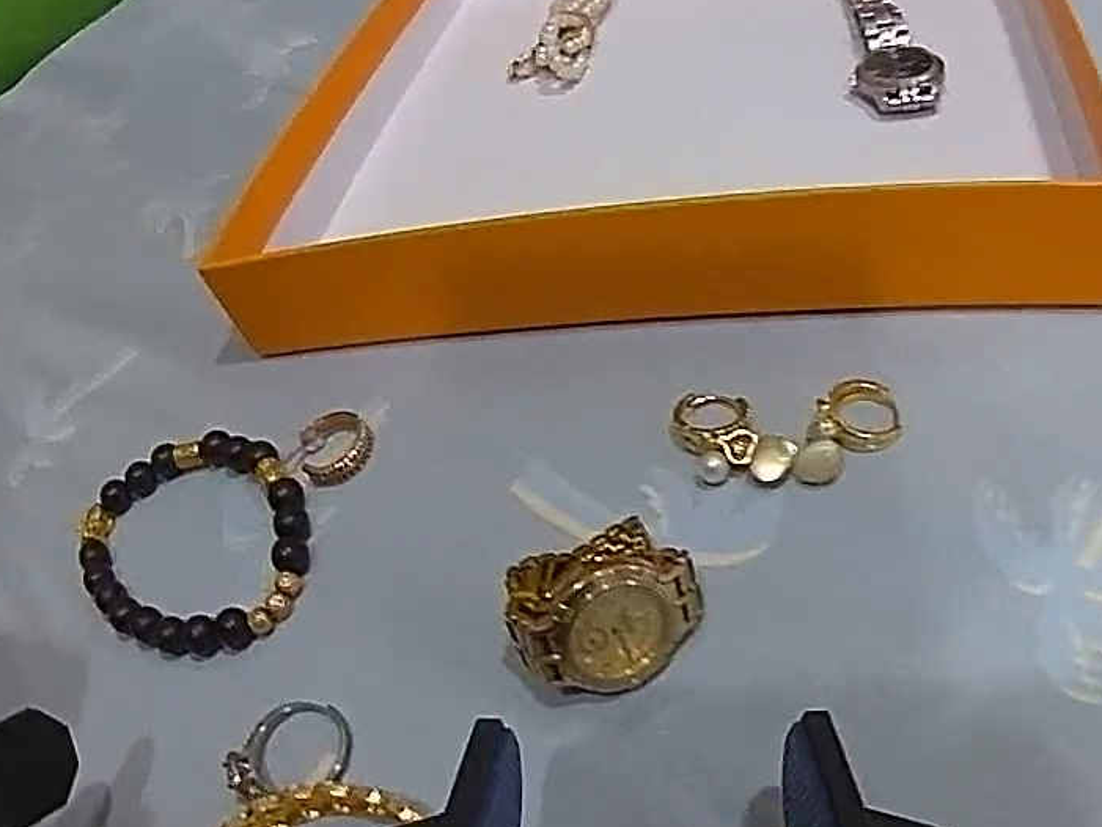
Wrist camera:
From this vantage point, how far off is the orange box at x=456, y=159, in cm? 26.5 cm
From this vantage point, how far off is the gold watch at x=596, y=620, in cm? 15.1 cm
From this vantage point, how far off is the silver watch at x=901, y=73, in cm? 23.0 cm
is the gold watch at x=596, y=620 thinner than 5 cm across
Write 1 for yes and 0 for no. 1
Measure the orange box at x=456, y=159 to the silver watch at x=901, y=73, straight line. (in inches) 5.0 in
